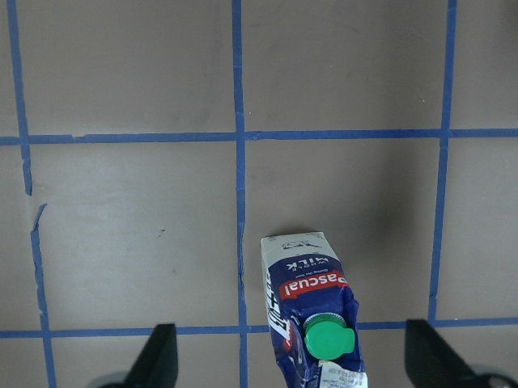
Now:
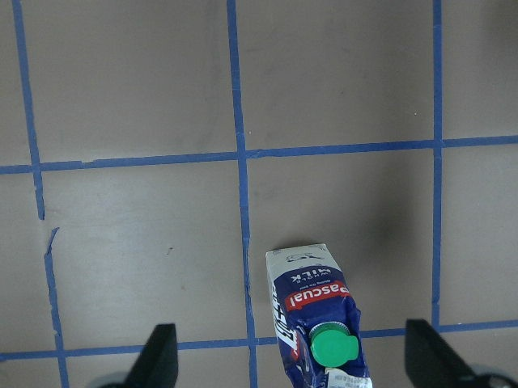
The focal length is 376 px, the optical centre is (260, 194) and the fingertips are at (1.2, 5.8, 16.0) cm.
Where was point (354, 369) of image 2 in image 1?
[349, 362]
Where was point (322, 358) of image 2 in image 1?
[316, 350]
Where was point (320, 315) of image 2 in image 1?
[315, 305]
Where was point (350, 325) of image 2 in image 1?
[347, 317]
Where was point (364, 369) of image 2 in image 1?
[360, 363]
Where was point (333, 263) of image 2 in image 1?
[330, 252]
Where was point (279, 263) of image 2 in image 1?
[274, 250]
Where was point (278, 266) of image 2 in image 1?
[273, 253]
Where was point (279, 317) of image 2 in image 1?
[272, 305]
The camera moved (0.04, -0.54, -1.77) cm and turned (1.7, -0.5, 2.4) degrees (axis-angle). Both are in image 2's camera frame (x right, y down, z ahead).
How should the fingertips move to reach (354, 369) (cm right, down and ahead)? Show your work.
In image 1: (349, 362)
Lens distortion: small
Corrected for the turn = (349, 362) rotated by (-1.7, 0.5, -2.4) degrees = (361, 372)
Parallax in x = 361 − 354 = 7 px, too small to triangulate
Depth ≈ 28.3 cm
Right of the camera = (x − centre x) × depth / focal length = (354 − 260) × 28.3 / 376 = 7.1 cm
Down from the camera = (y − centre y) × depth / focal length = (369 − 194) × 28.3 / 376 = 13.2 cm
Offset = (right, down, depth) − fingertips = (7.1, 13.2, 28.3) − (1.2, 5.8, 16.0) = (5.9, 7.4, 12.3) cm
Between the fingers? no
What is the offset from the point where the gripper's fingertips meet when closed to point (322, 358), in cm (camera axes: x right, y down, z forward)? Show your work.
In image 1: (316, 350)
Lens distortion: small
Corrected for the turn = (316, 350) rotated by (-1.7, 0.5, -2.4) degrees = (327, 361)
Parallax in x = 327 − 322 = 5 px, too small to triangulate
Depth ≈ 28.2 cm
Right of the camera = (x − centre x) × depth / focal length = (322 − 260) × 28.2 / 376 = 4.6 cm
Down from the camera = (y − centre y) × depth / focal length = (358 − 194) × 28.2 / 376 = 12.3 cm
Offset = (right, down, depth) − fingertips = (4.6, 12.3, 28.2) − (1.2, 5.8, 16.0) = (3.4, 6.5, 12.2) cm
Between the fingers? no
